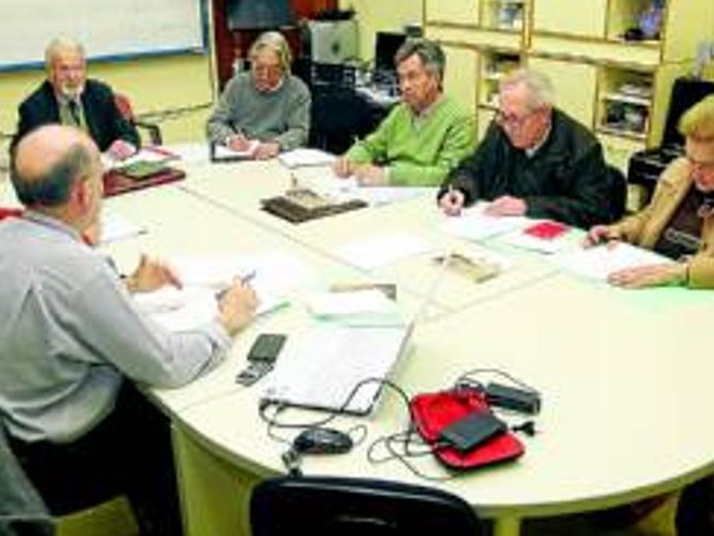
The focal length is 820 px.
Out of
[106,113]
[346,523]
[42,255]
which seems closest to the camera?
[346,523]

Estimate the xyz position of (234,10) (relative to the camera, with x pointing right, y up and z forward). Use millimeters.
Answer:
(-759, 1591, 5043)

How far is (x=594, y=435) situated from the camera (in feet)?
4.71

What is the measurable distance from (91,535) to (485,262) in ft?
4.42

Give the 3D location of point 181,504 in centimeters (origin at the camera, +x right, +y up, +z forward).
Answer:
(-39, -53, 182)

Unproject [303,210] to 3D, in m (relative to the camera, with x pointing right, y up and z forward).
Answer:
(-0.18, 0.19, 2.68)

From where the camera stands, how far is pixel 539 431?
145cm

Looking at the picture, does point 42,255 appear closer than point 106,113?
Yes

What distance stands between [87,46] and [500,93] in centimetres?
303

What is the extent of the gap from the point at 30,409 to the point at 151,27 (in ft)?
13.0

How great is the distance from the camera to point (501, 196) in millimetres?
2902

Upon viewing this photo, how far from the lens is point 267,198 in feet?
9.40

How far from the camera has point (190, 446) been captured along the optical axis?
1672 mm

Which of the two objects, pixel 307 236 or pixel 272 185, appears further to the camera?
pixel 272 185

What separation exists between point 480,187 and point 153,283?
134cm

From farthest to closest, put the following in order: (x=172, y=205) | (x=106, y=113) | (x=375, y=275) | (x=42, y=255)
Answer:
(x=106, y=113), (x=172, y=205), (x=375, y=275), (x=42, y=255)

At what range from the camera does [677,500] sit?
6.36 ft

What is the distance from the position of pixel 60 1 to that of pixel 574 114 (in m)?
2.97

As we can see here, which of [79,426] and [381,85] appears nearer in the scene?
[79,426]

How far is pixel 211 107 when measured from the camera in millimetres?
5506

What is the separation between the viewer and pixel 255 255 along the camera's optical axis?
2.32 meters

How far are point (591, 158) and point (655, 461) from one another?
5.17 ft

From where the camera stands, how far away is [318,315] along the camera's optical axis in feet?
6.21
